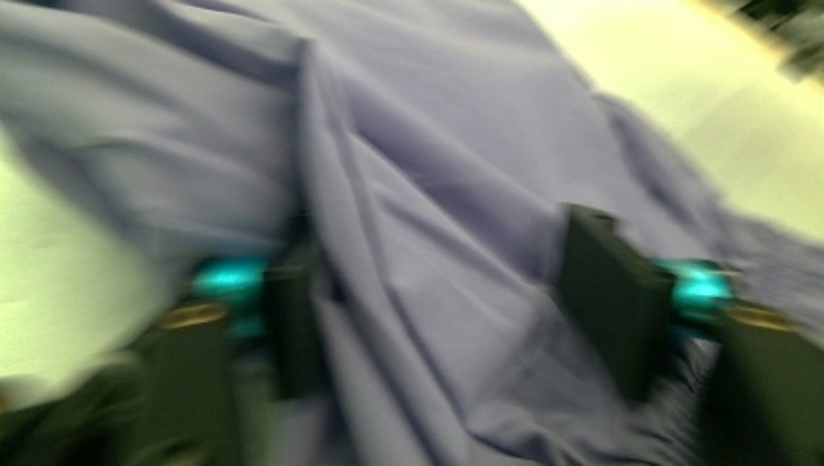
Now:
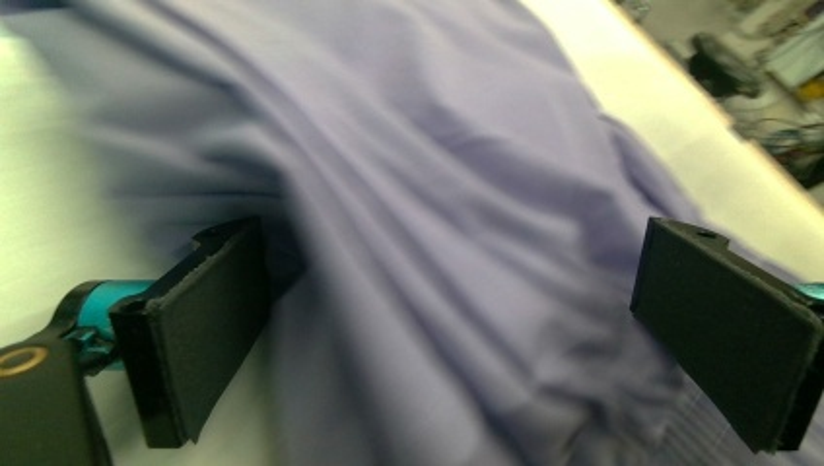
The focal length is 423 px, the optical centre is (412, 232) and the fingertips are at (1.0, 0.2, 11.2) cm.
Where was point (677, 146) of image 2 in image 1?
[707, 106]
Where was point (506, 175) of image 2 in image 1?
[475, 211]
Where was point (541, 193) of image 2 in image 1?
[507, 223]
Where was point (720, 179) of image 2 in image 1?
[768, 135]
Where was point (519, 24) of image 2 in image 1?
[489, 6]
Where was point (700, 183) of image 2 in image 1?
[741, 146]
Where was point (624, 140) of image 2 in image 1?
[627, 123]
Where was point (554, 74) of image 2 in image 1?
[531, 61]
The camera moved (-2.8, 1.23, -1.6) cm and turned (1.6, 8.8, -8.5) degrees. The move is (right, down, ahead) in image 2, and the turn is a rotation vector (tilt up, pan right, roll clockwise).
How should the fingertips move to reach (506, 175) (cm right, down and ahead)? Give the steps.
Match in image 1: (475, 211)
Lens distortion: small
Without the rotation = (475, 211) rotated by (-1.6, -8.8, 8.5) degrees = (411, 228)
Shift in x = 411 - 506 = -95 px
Pixels from centre = 411 - 412 = -1 px
Depth = (focal length × move right - pixels from centre × move ahead) / shift = (423 × (-2.8) - (-1) × (-1.6)) / (-95) = (-1184.4 - 1.6) / (-95) = -1186 / (-95) = 12.5 cm
Right of the camera = (x - centre x) × depth / focal length = (506 - 412) × 12.5 / 423 = 2.8 cm
Down from the camera = (y - centre y) × depth / focal length = (175 - 232) × 12.5 / 423 = -1.7 cm
From the fingertips = (right, down, depth) - fingertips = (2.8, -1.7, 12.5) - (1.0, 0.2, 11.2) = (1.8, -1.9, 1.3) cm
Between the fingers? no
